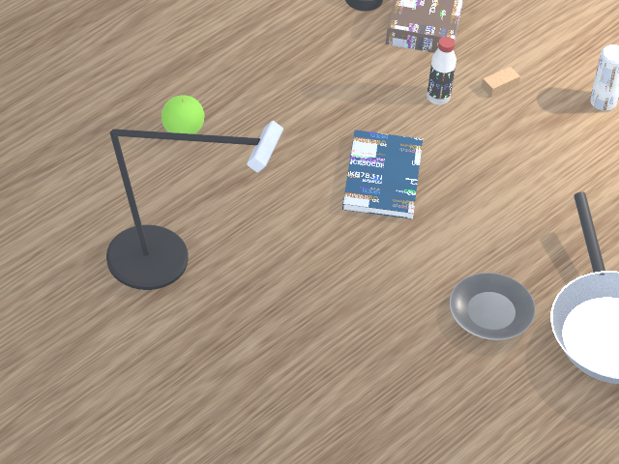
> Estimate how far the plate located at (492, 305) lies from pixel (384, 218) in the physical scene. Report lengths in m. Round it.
0.3
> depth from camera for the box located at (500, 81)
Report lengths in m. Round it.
3.8
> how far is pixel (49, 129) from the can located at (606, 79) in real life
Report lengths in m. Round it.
1.1
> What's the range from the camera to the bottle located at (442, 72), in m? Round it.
3.7
